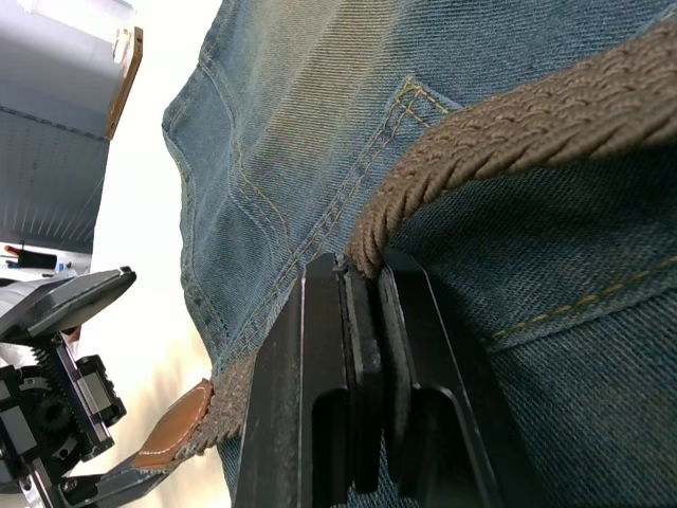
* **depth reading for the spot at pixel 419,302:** 7.2 cm
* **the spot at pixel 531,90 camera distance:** 7.2 cm
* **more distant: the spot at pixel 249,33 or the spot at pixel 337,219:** the spot at pixel 249,33
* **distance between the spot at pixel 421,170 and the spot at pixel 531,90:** 2.3 cm
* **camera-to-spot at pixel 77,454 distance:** 18.8 cm
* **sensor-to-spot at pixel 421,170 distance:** 7.7 cm
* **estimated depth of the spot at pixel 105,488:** 17.6 cm
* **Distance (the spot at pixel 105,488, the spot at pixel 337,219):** 15.6 cm
